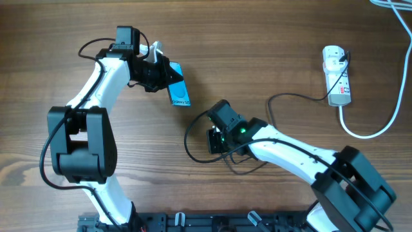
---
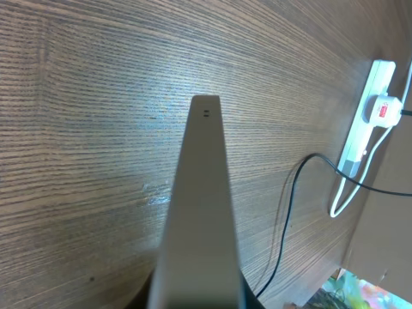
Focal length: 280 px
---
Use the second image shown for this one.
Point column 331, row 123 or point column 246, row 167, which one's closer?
Point column 246, row 167
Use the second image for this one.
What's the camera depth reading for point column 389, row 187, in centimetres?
80 cm
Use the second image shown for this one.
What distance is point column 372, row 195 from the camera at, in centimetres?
83 cm
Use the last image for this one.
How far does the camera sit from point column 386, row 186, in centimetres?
80 cm
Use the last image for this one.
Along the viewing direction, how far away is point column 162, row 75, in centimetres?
17 cm
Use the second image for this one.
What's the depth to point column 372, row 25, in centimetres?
41 cm
